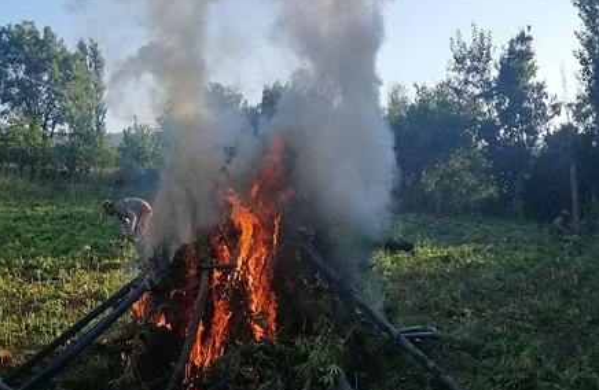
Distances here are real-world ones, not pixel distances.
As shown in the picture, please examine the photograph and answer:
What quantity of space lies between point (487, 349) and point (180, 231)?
4002 millimetres

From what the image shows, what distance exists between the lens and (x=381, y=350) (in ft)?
19.9

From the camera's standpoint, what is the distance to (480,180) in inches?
1041

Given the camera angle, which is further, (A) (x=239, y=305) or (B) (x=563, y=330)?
(B) (x=563, y=330)

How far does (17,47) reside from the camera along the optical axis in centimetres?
5314

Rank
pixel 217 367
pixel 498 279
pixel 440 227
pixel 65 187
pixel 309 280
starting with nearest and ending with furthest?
pixel 217 367 < pixel 309 280 < pixel 498 279 < pixel 440 227 < pixel 65 187

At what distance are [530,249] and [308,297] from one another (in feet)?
36.4

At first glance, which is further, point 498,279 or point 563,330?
point 498,279

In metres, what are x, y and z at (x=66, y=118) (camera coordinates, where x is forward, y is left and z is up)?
(35.46, 14.24, 4.65)

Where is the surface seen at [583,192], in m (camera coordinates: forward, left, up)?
(22.85, -10.87, 0.06)

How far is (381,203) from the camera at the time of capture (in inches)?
275

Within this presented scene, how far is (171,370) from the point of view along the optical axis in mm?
5292

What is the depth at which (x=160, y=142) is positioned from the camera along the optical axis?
678cm

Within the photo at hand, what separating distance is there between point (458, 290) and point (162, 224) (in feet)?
19.6

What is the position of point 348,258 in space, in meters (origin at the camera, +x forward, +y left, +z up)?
(6.62, -0.55, -0.73)

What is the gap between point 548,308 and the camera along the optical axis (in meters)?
9.12

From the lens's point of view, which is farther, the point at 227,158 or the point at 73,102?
the point at 73,102

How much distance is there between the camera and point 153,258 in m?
6.30

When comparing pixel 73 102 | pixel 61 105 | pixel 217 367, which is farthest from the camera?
pixel 61 105

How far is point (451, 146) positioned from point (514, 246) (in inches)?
479

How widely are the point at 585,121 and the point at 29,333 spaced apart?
22.3 metres

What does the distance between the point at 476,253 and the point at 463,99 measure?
1776 cm

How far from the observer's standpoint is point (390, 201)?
295 inches
